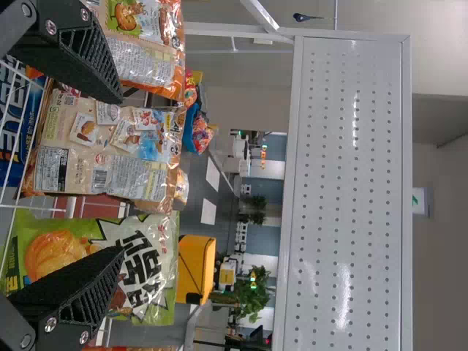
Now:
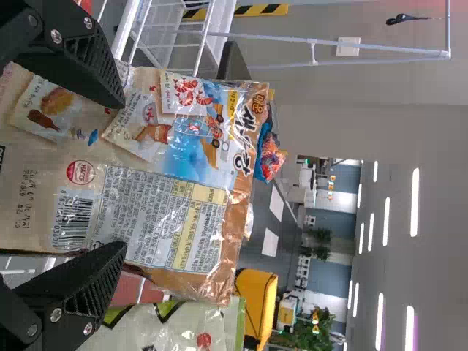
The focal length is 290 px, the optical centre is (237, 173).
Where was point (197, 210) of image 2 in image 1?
[154, 173]
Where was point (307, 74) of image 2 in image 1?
[231, 60]
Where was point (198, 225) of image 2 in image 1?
[155, 179]
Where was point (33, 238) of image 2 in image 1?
[82, 188]
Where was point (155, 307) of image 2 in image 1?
[137, 216]
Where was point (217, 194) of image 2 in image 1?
[163, 165]
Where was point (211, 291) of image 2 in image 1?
[162, 209]
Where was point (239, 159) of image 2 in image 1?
[172, 148]
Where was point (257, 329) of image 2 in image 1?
[199, 286]
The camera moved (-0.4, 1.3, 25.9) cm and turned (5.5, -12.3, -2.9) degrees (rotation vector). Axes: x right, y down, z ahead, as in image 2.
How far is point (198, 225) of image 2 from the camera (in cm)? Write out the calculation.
Same point in image 1: (155, 179)
Lens distortion: small
Without the rotation = (155, 179) rotated by (-5.5, 12.3, 2.9) degrees = (218, 204)
Parallax in y = 204 − 225 = -21 px
Pixels from centre = 204 − 173 = 31 px
Depth = (focal length × move down − pixels from centre × move ahead) / parallax = (290 × 1.3 − 31 × 25.9) / (-21) = (377 − 802.9) / (-21) = -425.9 / (-21) = 20.3 cm
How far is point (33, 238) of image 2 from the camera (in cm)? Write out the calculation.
Same point in image 1: (82, 188)
Lens distortion: small
Without the rotation = (82, 188) rotated by (-5.5, 12.3, 2.9) degrees = (153, 208)
Parallax in x = 153 − 33 = 120 px
Pixels from centre = 153 − 237 = -84 px
Depth = (focal length × move right − pixels from centre × move ahead) / parallax = (290 × (-0.4) − (-84) × 25.9) / 120 = (-116 − (-2175.6)) / 120 = 2059.6 / 120 = 17.2 cm
